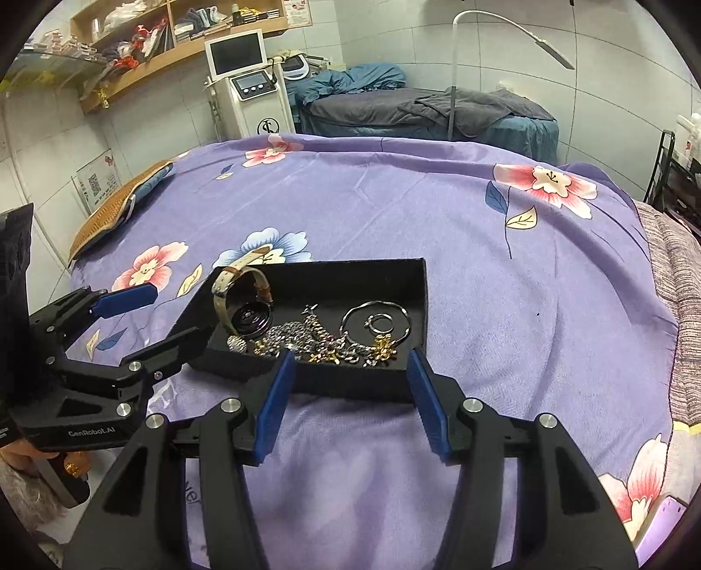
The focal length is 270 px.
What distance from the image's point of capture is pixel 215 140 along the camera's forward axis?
1.562 metres

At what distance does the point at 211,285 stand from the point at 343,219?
0.181 m

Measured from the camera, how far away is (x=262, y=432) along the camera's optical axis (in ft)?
0.224

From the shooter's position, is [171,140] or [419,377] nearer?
[419,377]

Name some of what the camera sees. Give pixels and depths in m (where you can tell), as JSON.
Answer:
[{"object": "round glittery stud", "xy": [237, 343], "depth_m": 0.201}, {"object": "black tray", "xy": [421, 281]}, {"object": "tan-strap watch", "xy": [239, 292], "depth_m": 0.255}, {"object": "white machine", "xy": [250, 88], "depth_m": 1.093}, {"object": "woven pillow", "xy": [114, 211]}, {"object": "silver bangle", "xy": [377, 320]}]

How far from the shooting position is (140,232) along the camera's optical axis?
433mm

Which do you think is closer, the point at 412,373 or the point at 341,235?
the point at 412,373

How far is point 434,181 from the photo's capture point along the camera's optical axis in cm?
36.5

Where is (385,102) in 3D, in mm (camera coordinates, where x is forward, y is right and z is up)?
(983, 157, 799)

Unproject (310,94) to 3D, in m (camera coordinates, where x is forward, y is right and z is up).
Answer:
(1.436, -0.257, 1.247)

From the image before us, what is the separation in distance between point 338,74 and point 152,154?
4.627 feet

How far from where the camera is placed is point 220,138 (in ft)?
4.311

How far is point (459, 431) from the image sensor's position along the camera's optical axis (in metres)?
0.067

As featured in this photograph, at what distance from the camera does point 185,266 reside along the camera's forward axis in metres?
0.324

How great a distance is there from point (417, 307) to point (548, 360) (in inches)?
4.36

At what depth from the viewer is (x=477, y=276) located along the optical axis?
0.712 feet

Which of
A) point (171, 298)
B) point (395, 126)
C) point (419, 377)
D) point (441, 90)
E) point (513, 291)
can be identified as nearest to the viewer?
point (419, 377)

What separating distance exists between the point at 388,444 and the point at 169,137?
208.0cm
